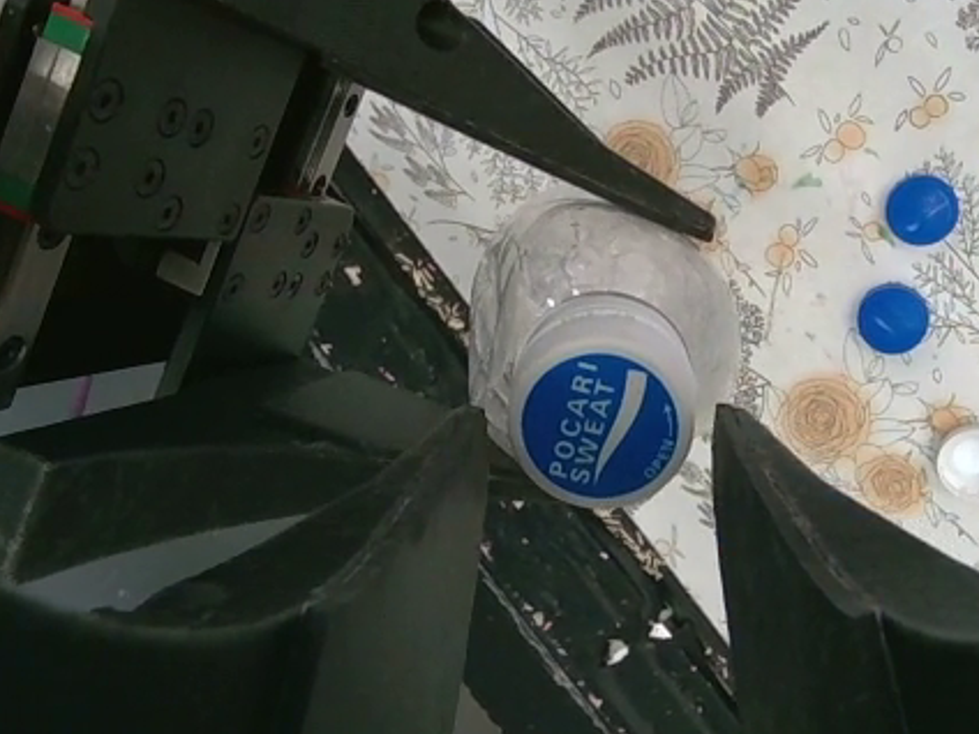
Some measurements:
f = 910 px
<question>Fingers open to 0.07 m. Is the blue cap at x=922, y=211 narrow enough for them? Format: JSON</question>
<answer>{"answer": true}</answer>
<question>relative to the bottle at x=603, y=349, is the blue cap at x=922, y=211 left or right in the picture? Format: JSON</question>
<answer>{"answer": "right"}</answer>
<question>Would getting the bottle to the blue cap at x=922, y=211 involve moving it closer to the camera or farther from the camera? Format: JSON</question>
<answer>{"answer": "farther"}</answer>
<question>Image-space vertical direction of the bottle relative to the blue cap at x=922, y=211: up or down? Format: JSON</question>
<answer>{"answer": "down"}</answer>
